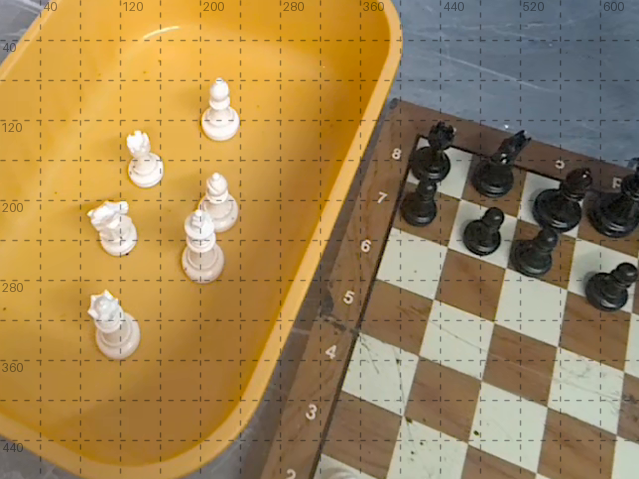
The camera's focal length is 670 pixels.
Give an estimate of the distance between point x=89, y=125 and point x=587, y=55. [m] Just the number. 0.276
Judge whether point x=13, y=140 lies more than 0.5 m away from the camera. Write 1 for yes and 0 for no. 0
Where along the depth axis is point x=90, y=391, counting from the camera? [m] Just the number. 0.284
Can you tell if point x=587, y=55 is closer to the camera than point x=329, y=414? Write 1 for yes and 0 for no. 0
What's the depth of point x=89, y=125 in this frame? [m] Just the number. 0.343
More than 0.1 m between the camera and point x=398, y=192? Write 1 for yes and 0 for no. 1
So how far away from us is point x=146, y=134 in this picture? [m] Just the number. 0.344
